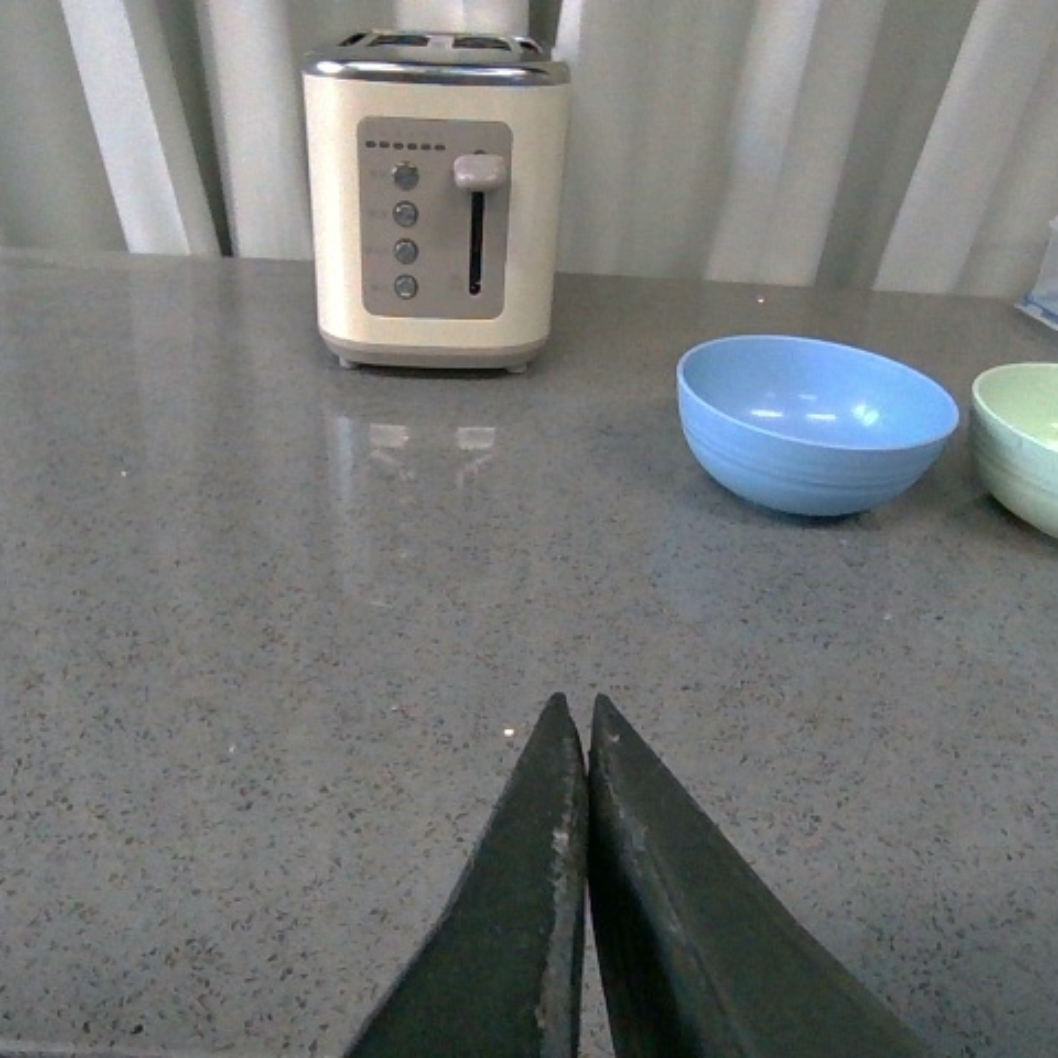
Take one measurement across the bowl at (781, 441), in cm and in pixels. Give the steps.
Physical size ~ 12.7 cm
Opposite edges: (682, 425), (955, 425)
Apparent size = 955 - 682 = 273 px
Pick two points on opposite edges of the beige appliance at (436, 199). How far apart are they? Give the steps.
Physical size ~ 14.4 cm
Opposite edges: (310, 196), (559, 203)
Apparent size = sqrt((559 - 310)**2 + (203 - 196)**2) = 249 px
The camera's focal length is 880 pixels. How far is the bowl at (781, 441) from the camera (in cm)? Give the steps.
Depth = focal length * physical size / apparent size = 880 * 12.7 / 273 = 40.9 cm
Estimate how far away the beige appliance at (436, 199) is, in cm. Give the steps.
Depth = focal length * physical size / apparent size = 880 * 14.4 / 249 = 50.9 cm
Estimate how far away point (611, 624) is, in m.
0.358
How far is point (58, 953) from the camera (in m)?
0.231
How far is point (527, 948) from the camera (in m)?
0.063
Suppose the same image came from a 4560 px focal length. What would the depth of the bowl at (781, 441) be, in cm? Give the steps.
Depth = focal length * physical size / apparent size = 4560 * 12.7 / 273 = 212.1 cm
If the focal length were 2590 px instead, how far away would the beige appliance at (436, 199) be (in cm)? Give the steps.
Depth = focal length * physical size / apparent size = 2590 * 14.4 / 249 = 149.8 cm
